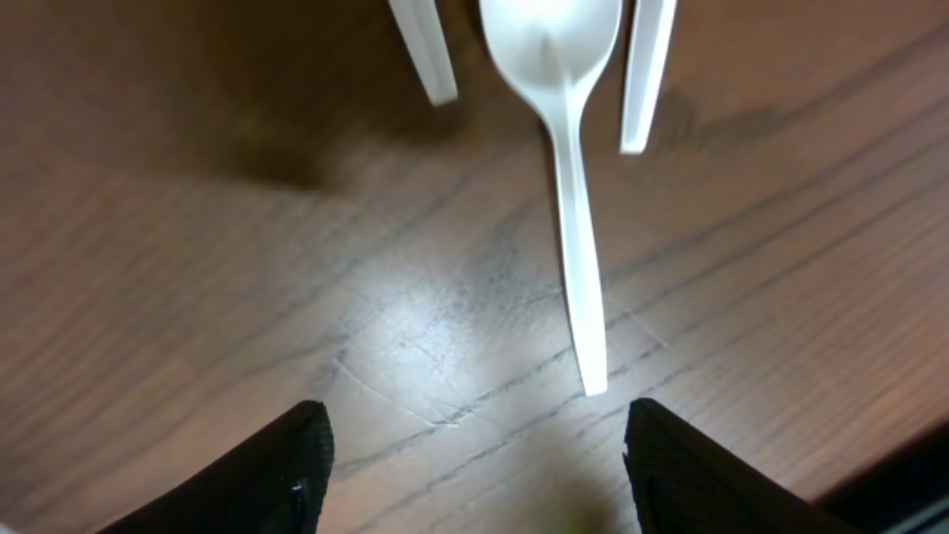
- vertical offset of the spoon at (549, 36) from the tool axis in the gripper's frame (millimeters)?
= 74 up
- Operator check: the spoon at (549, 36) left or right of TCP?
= right
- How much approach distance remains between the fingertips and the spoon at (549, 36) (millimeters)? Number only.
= 75
